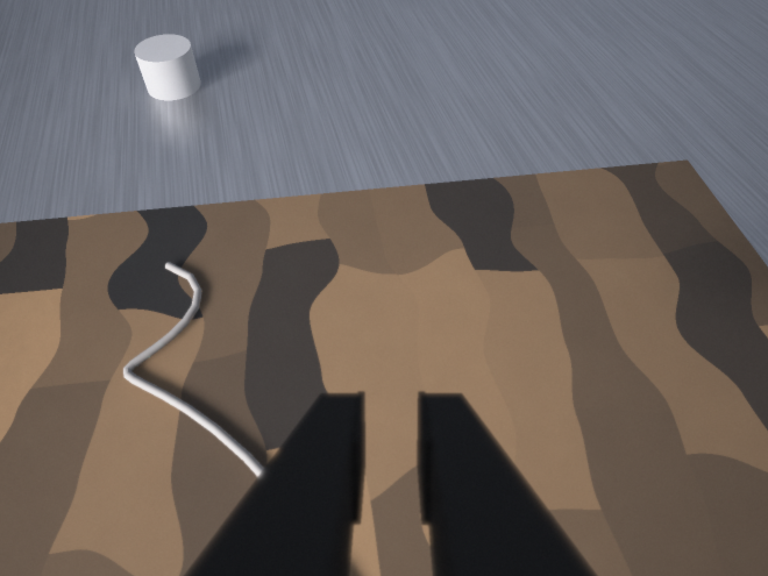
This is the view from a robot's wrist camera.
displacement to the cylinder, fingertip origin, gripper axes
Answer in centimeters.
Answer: About 13.1 centimetres to the left, 9.0 centimetres up and 26.3 centimetres forward.
